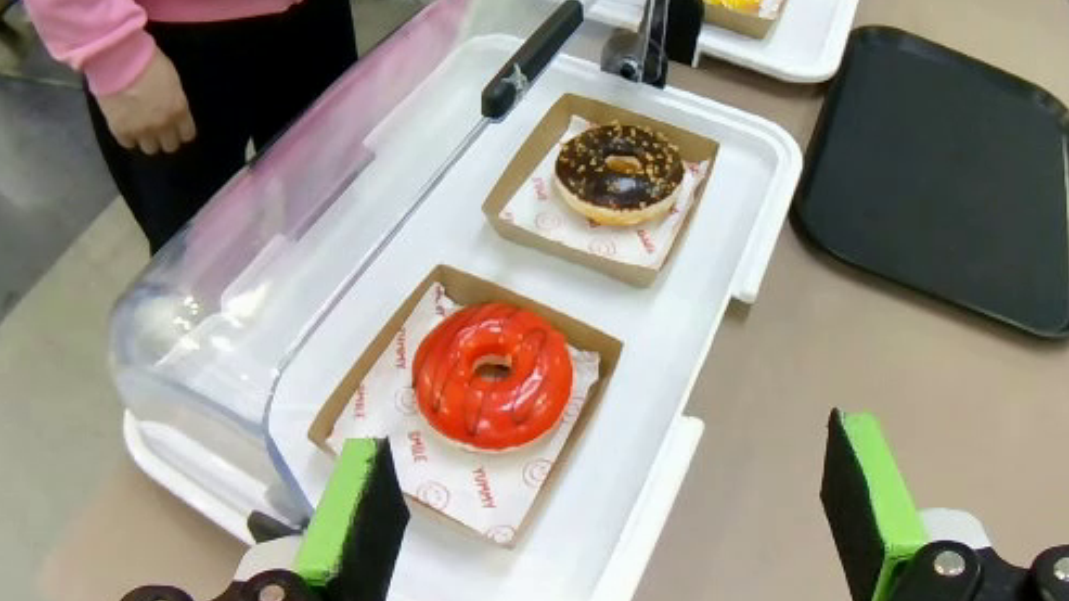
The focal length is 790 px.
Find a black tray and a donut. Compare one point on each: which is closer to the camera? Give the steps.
Black tray: pixel (944, 183), depth ≈ 61.7 cm
Donut: pixel (491, 369), depth ≈ 45.3 cm
Comparison: 45.3 < 61.7
Closer: donut
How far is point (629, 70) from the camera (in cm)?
63.8
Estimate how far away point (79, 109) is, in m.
1.951
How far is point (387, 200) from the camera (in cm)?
32.1
